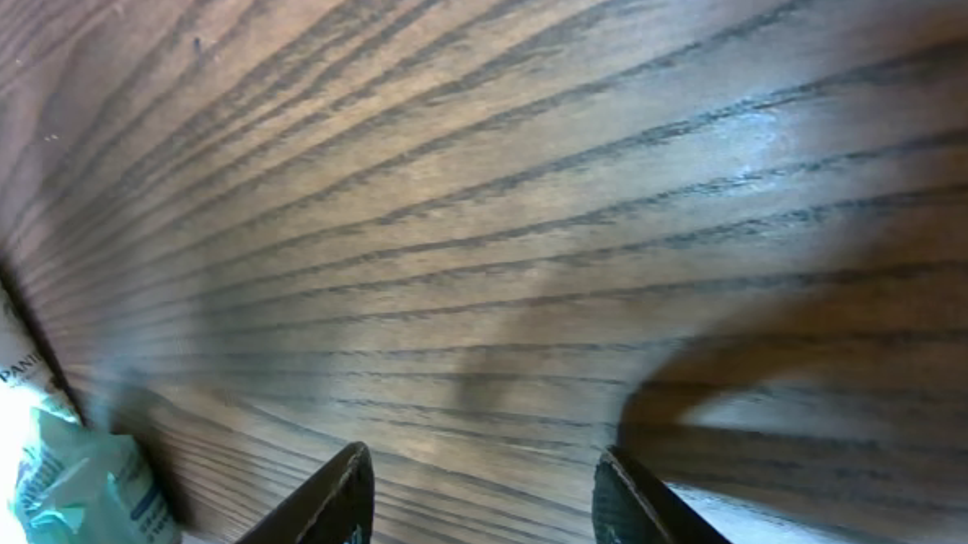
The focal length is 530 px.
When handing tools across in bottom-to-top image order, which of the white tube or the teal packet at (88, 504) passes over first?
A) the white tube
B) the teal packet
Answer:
B) the teal packet
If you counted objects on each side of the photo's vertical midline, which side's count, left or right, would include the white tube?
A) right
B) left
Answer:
B) left
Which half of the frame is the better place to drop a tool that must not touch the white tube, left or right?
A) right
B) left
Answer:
A) right
